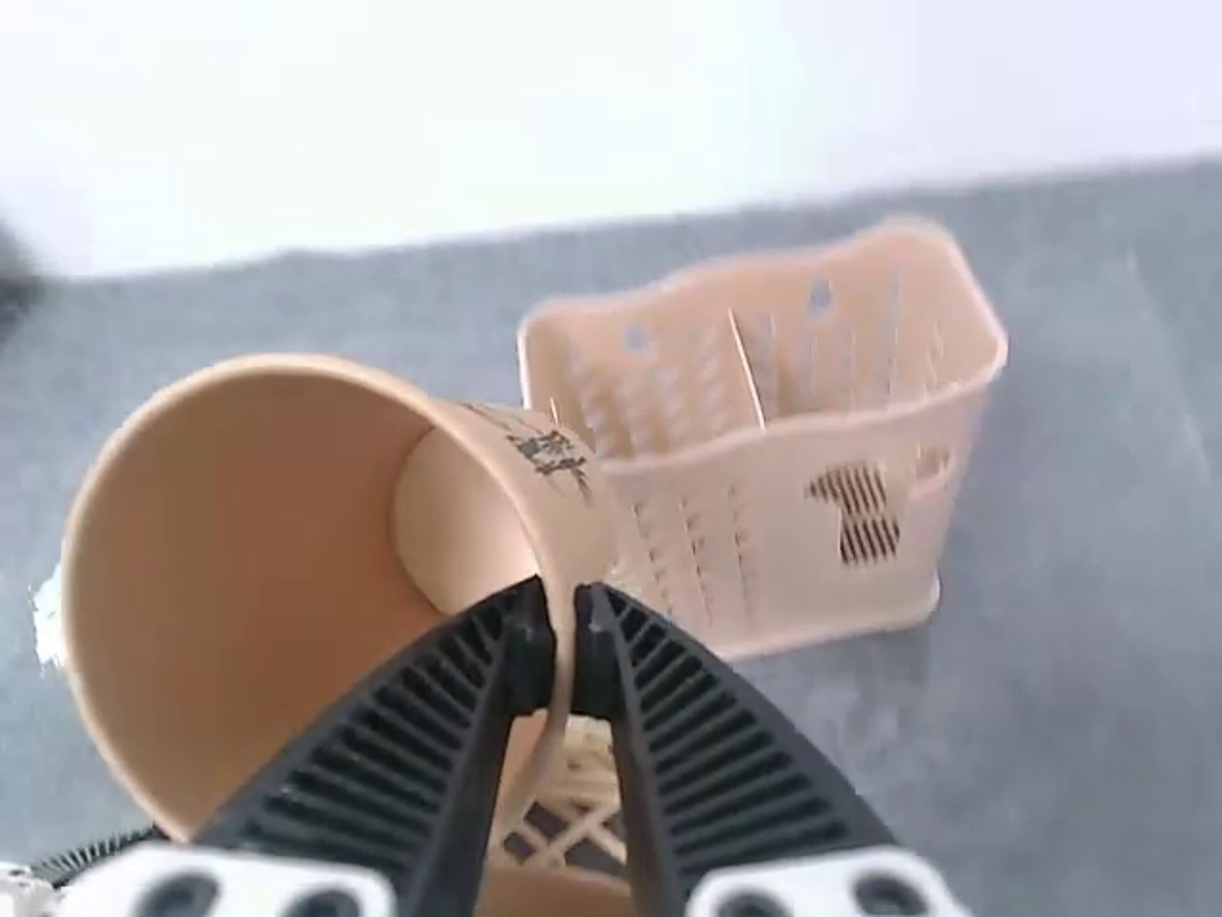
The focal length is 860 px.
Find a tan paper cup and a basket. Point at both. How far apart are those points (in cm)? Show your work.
Tan paper cup: pixel (235, 629), depth ≈ 16.2 cm
Basket: pixel (808, 505), depth ≈ 29.3 cm
Difference in the image plane ≈ 13.6 cm
Depth difference = 29.3 − 16.2 = 13.1 cm
Distance = √(difference in the image plane² + depth difference²) = √(13.6² + 13.1²) = 18.9 cm
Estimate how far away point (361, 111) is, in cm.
52.0
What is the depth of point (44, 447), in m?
0.544
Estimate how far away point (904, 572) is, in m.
0.347
